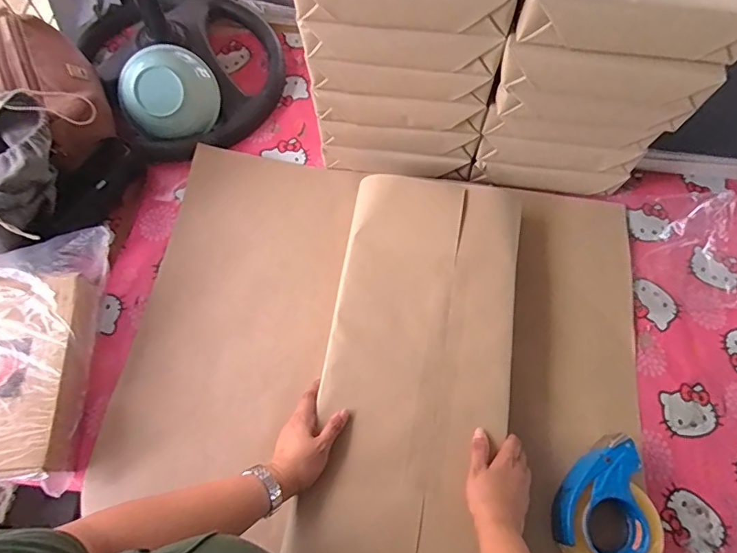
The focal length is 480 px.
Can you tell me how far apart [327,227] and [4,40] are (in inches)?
21.47

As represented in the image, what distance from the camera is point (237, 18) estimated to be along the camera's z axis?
38.40 inches

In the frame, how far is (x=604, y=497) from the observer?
596 mm

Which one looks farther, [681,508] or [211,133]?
[211,133]

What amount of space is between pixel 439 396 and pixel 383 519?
165 mm

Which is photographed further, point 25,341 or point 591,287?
point 591,287

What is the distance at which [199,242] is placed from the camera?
0.792 metres

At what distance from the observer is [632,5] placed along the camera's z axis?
0.508 metres

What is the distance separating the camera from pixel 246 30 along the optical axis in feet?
3.221

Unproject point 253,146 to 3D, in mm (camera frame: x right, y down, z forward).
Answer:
(-210, -236, 873)

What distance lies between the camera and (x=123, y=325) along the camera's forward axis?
74.0 cm

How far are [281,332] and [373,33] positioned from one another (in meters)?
0.434

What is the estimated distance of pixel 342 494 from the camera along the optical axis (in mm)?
584

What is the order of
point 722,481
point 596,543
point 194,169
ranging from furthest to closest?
point 194,169, point 722,481, point 596,543

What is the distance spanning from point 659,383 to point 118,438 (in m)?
0.788

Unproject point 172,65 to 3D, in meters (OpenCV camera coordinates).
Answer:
(-0.331, -0.356, 0.814)

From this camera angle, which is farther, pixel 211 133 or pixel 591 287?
pixel 211 133

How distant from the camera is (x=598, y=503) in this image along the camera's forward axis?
1.959ft

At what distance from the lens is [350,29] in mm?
591

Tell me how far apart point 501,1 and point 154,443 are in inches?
28.16

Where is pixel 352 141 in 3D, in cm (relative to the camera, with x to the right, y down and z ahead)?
(-2.7, -22.5, 79.2)

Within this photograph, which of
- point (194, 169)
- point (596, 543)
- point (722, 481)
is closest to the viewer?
point (596, 543)

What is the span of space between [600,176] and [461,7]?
0.401 meters
